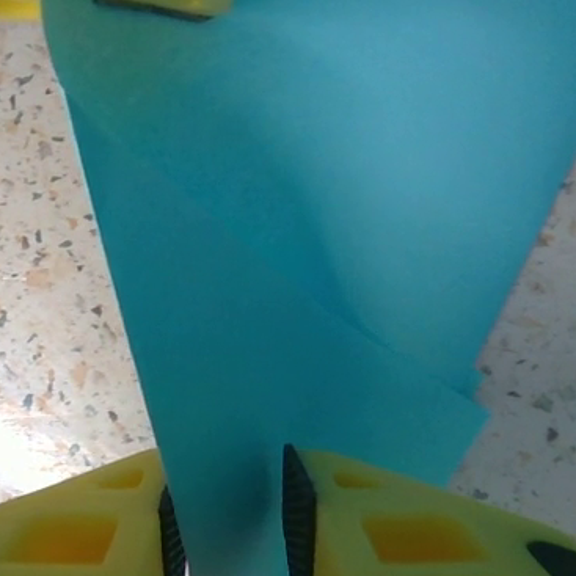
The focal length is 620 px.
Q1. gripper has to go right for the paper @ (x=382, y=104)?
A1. yes

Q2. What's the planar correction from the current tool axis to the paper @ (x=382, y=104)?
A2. 2.6 centimeters to the right, then 4.7 centimeters up

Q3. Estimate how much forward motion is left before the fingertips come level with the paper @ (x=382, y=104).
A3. 4.1 centimeters

